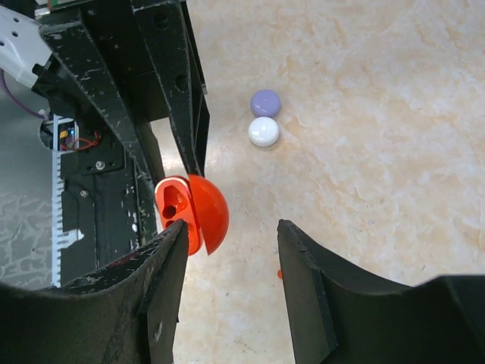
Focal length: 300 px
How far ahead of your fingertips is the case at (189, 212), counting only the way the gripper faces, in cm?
1.6
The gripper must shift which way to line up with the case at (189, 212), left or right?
left
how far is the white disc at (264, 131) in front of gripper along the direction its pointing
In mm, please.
277
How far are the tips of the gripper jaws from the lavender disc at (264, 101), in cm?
36.5
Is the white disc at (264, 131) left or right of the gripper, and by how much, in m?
right 0.038
